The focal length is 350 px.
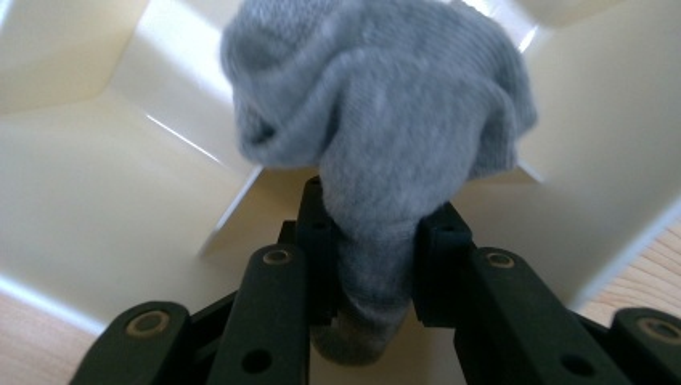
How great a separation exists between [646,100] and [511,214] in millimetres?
35

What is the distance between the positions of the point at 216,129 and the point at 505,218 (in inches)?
3.78

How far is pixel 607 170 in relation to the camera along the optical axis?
0.07 meters

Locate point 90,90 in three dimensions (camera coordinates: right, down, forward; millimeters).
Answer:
(-78, -32, 108)

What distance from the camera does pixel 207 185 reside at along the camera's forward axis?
0.392ft

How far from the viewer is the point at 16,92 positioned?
0.08 m

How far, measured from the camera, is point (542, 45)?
0.379ft

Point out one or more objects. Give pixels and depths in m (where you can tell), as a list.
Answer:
- grey sock (378, 121)
- cream compartment box (97, 185): 0.084 m

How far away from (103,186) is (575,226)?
0.11 meters

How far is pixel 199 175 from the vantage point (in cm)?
11.9

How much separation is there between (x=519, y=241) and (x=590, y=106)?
0.126 ft

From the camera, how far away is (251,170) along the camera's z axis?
12.7 cm

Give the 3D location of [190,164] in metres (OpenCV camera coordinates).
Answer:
(-0.050, -0.010, 0.118)

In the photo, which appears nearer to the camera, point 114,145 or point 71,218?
point 71,218

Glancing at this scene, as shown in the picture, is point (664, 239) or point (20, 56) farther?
point (664, 239)

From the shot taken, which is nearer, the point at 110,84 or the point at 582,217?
the point at 582,217

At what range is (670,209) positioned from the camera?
56mm

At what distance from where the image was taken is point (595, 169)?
2.85 inches
